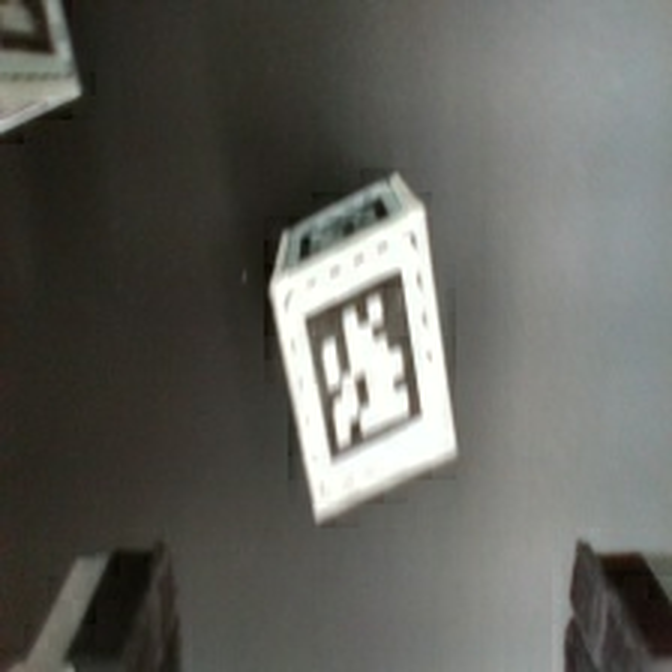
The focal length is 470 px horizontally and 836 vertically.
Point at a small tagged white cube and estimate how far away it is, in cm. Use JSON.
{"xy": [352, 295], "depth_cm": 9.3}
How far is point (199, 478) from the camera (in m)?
0.131
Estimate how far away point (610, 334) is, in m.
0.129
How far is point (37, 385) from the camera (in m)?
0.124
